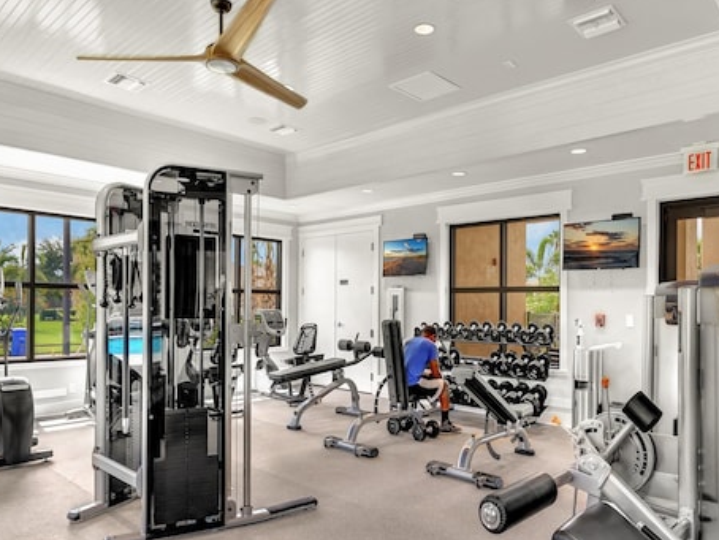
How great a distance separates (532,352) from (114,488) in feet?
14.3

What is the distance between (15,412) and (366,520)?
3036 mm

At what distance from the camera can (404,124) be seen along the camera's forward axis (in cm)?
590

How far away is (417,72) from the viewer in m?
4.57

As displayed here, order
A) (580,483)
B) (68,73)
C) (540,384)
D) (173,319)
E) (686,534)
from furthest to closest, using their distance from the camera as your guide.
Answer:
(540,384)
(68,73)
(173,319)
(686,534)
(580,483)

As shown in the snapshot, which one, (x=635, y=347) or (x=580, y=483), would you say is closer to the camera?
(x=580, y=483)

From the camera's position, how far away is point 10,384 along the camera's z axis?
4721mm

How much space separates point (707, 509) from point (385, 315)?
583 cm

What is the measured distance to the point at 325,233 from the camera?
28.4ft

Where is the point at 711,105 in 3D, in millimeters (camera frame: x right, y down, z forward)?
(2544, -1188, 3859)

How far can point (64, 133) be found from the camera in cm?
556

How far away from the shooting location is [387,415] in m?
5.09

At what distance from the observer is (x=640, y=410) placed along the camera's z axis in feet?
6.65

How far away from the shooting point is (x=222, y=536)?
316cm

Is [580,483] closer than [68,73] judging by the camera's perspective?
Yes

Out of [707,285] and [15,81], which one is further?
[15,81]

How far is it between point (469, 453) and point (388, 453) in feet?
2.96

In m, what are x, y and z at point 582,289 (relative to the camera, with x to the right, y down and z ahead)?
(2.38, 0.20, 5.75)

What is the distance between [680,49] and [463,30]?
159 centimetres

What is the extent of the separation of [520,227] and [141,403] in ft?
15.5

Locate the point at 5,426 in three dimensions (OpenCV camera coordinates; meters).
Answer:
(-2.74, 1.23, 4.56)

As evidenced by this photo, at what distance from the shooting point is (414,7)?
3.59 meters

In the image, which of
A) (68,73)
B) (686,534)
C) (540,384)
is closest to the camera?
(686,534)
